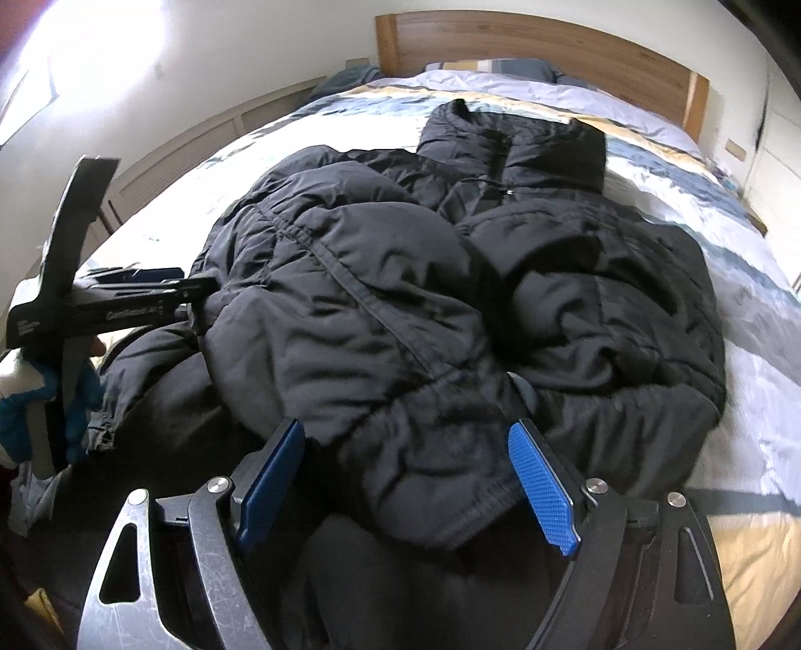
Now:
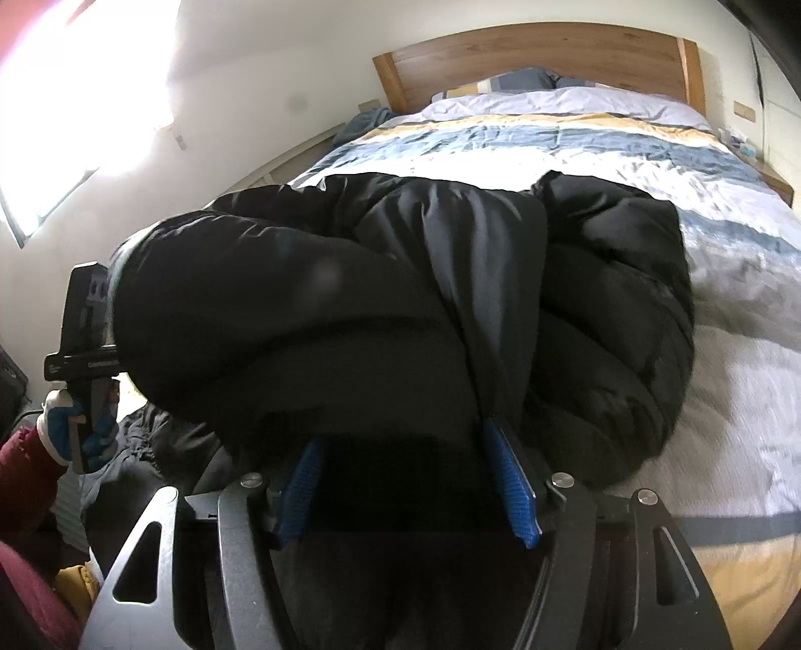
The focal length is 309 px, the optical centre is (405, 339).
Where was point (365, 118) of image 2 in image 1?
[352, 74]
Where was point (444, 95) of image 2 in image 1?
[441, 66]
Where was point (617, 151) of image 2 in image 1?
[623, 158]
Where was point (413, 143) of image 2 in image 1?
[411, 104]
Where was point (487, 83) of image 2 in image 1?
[488, 63]
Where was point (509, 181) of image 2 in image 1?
hidden
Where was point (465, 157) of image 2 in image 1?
hidden
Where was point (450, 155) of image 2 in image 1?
hidden
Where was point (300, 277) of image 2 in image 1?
moved
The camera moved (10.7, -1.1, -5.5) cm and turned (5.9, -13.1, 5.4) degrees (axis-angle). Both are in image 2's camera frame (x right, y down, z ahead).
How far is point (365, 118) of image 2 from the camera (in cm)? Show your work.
Same point in image 1: (352, 74)
Lens distortion: too large to triangulate
Depth by eye ≈ 136.9 cm
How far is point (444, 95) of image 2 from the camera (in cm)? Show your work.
Same point in image 1: (441, 66)
Lens distortion: too large to triangulate
Depth by eye ≈ 118.6 cm
